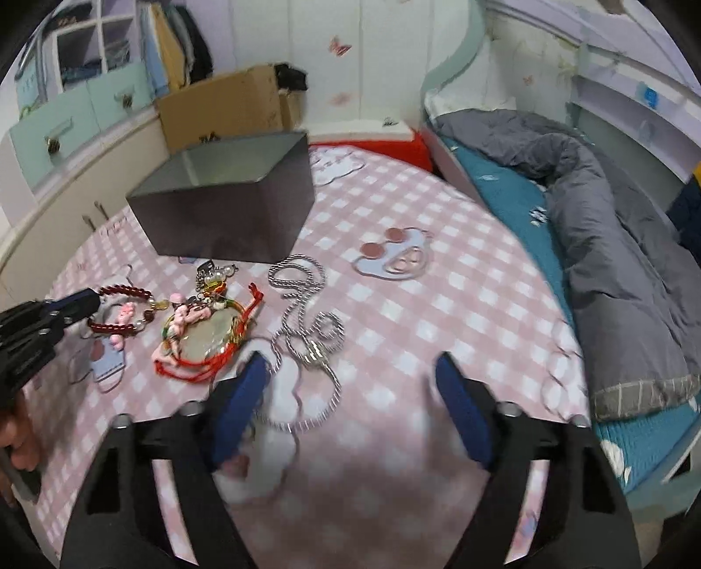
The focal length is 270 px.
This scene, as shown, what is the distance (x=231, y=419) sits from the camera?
2.92 inches

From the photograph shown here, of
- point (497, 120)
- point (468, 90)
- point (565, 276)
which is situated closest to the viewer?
point (565, 276)

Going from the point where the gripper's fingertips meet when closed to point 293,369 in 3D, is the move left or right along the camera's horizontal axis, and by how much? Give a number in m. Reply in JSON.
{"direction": "left", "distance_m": 0.032}

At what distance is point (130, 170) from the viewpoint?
676 millimetres

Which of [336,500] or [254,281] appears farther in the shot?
[254,281]

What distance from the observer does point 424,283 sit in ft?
0.57

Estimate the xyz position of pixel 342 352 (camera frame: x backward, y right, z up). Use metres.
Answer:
(-0.146, -0.004, -0.037)

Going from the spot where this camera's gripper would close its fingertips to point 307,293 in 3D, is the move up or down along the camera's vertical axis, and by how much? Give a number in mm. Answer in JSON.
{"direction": "up", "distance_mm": 31}

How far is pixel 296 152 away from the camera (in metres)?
0.18

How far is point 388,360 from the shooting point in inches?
5.55

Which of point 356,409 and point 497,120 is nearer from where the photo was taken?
point 356,409

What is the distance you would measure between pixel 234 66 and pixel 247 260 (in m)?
1.64

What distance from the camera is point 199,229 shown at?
0.575 feet

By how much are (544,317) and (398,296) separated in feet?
0.35

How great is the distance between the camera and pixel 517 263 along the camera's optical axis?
18.6cm

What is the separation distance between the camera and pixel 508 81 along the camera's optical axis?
112.6 cm

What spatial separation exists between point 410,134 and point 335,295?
4.523 ft

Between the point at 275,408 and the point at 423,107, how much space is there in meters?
1.76

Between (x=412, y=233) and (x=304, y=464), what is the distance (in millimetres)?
177

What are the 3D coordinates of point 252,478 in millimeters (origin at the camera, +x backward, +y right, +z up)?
(-100, -47, -94)

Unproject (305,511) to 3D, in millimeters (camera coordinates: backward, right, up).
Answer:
(-90, -20, -104)

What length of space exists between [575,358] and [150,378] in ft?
0.92

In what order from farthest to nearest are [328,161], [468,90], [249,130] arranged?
[468,90] > [249,130] > [328,161]

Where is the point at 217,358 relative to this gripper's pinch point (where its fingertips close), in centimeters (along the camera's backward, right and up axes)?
(-0.3, -7.4, -0.4)

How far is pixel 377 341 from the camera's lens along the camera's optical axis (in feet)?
0.49

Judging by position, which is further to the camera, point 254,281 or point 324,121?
point 324,121

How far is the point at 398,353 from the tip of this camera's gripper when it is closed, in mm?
29
